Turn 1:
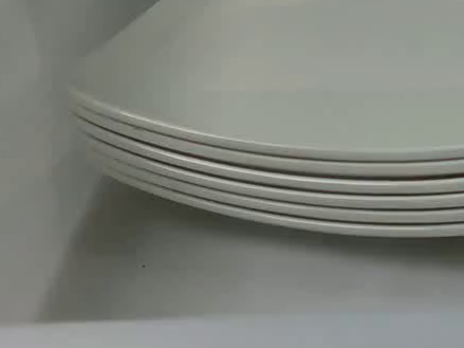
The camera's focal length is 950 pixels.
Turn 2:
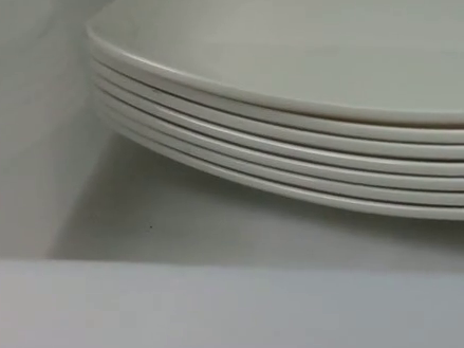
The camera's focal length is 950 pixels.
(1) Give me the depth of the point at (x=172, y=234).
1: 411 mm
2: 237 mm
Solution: 1
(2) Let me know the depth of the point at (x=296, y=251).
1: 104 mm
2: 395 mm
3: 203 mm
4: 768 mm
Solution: 2
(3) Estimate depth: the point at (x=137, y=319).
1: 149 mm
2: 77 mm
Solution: 1
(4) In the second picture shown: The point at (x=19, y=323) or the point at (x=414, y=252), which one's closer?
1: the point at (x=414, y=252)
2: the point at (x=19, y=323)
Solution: 2
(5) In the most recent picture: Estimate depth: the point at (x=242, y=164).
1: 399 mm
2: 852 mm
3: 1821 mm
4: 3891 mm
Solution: 1
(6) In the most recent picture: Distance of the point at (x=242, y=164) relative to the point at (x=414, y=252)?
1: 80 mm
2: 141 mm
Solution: 1
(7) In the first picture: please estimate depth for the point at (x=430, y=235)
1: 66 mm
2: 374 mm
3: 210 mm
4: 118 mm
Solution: 2
